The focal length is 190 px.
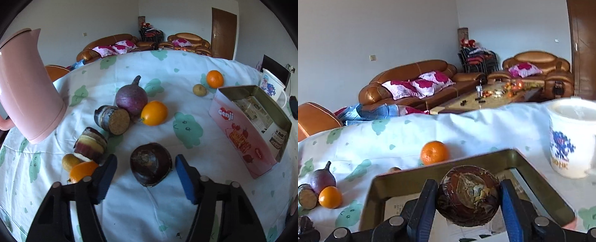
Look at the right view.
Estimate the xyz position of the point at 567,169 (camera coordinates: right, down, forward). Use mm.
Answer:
(169, 67, 228)

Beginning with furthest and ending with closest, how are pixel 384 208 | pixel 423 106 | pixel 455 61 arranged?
pixel 455 61 > pixel 423 106 > pixel 384 208

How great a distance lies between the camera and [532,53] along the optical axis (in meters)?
3.431

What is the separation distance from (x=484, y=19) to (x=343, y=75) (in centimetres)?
332.6

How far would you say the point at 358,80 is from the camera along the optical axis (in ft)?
8.631

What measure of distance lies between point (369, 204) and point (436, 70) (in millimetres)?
3409

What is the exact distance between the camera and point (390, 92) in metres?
2.503

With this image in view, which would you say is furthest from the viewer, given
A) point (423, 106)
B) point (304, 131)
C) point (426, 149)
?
point (423, 106)

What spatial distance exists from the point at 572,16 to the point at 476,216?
444.9cm

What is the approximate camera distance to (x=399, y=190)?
255mm

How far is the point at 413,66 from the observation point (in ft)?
10.383

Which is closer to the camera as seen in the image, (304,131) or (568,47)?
(304,131)

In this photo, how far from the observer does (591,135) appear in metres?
0.189

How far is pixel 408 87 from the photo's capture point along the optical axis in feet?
8.309

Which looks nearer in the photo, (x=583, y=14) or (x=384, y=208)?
(x=384, y=208)

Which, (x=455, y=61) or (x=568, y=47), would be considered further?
(x=455, y=61)

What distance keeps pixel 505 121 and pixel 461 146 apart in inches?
3.73

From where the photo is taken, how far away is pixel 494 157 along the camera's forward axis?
0.265 metres

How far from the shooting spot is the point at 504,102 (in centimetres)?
169.0

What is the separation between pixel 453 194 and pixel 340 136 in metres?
0.402

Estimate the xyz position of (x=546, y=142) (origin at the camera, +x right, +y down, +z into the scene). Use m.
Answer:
(0.175, 0.036, 0.305)

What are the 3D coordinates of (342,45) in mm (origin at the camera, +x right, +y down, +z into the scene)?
(-1533, -1101, 2339)

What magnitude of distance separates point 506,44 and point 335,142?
14.085 feet
